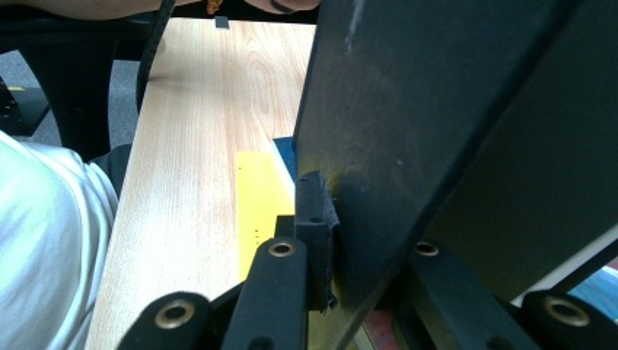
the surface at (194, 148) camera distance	29.1 cm
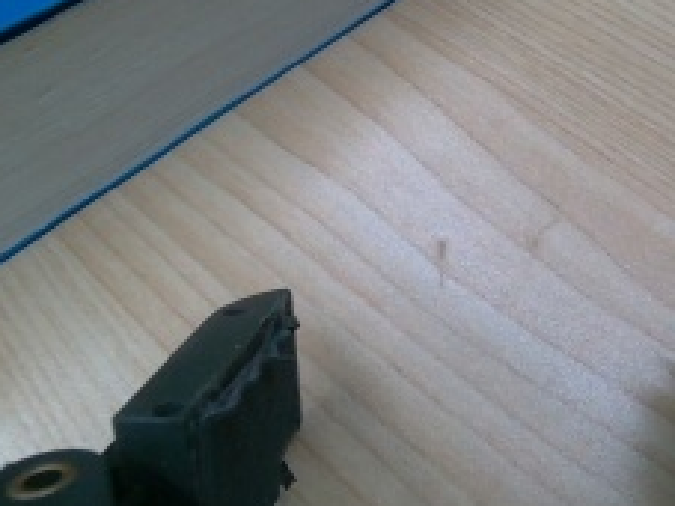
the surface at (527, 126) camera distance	13.3 cm
